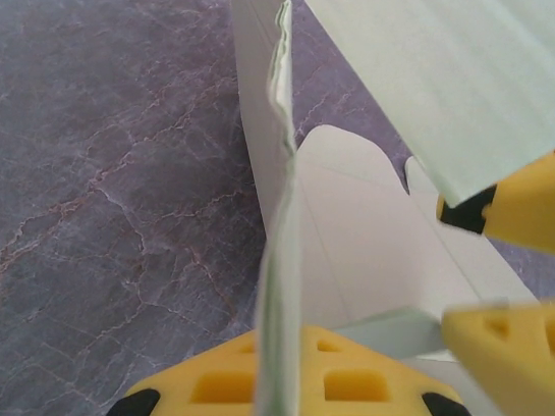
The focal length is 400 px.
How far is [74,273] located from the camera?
0.170m

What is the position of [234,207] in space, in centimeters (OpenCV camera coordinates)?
(-2.4, 0.0, 22.3)

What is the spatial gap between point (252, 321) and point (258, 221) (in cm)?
5.6

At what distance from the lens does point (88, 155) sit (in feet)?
0.650

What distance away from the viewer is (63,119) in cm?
20.1

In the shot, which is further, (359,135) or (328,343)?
(359,135)

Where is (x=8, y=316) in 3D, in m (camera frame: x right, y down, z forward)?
(-0.102, 0.041, 0.153)

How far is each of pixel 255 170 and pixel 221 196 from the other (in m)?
0.027

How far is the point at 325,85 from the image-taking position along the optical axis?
0.319m

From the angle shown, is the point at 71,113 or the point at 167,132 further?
the point at 167,132

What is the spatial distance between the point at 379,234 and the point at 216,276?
0.114 metres

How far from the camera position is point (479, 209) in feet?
0.427

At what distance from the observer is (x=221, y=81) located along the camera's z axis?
0.266 meters

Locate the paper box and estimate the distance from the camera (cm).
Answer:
[371,239], 25.3 cm

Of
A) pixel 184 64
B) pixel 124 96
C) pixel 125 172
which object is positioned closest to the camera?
pixel 125 172

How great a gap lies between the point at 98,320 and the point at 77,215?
4.9cm

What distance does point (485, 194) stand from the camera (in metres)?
0.125

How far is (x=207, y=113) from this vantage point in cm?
24.7
